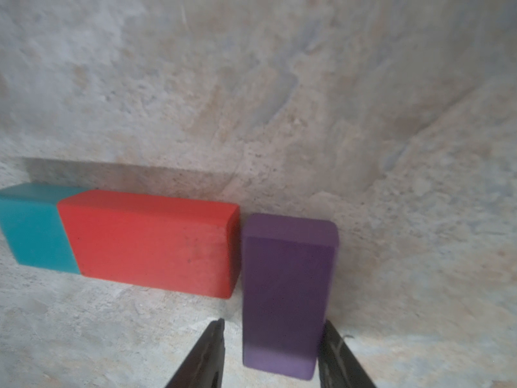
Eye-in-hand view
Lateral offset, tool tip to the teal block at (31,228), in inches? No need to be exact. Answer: left by 4 inches
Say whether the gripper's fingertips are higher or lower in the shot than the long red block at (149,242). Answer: lower
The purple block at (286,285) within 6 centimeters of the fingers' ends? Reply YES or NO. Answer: YES
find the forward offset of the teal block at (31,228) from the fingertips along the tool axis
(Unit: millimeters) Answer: 6 millimeters
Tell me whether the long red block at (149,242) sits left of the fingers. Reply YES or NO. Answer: YES
